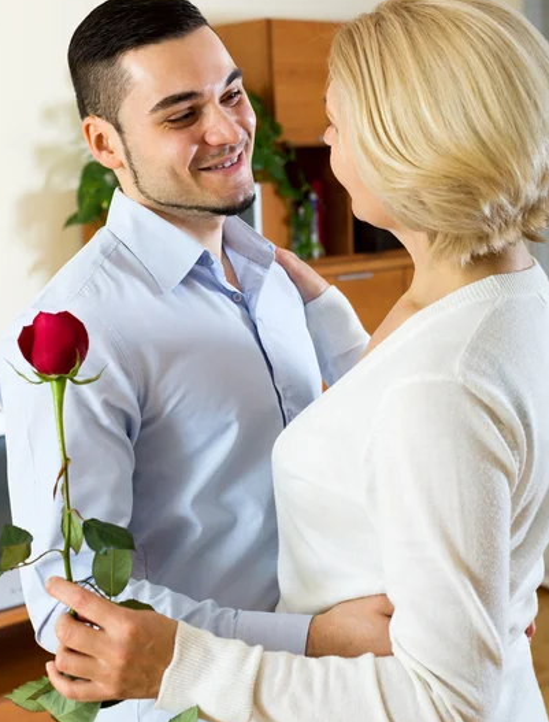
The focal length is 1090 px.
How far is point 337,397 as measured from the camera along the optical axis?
3.70ft

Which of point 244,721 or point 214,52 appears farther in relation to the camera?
point 214,52

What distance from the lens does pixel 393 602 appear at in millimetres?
1026

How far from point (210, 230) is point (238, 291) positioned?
10 centimetres

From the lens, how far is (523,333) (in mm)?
1081

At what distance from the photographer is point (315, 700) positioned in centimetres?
104

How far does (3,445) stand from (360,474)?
7.38 ft

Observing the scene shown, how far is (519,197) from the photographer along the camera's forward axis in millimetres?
1078

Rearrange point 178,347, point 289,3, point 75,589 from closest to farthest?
point 75,589 → point 178,347 → point 289,3

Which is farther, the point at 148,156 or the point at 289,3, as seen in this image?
the point at 289,3

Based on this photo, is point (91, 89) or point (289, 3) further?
point (289, 3)

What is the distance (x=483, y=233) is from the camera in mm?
1105

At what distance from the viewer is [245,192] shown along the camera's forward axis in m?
1.55

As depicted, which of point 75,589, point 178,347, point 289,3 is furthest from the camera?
point 289,3

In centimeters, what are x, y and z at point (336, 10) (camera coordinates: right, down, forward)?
(24, -136, 422)

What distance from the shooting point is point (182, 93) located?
149 cm

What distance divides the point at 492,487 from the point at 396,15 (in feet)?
1.58

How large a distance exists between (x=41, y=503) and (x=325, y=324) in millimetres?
676

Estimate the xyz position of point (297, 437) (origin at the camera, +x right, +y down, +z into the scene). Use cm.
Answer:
(3, 8, 118)

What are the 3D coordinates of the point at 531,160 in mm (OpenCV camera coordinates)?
(250, -194, 1062)

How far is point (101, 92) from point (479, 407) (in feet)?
2.73

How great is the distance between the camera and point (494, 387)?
1.02 metres

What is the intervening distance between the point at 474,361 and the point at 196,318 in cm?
53
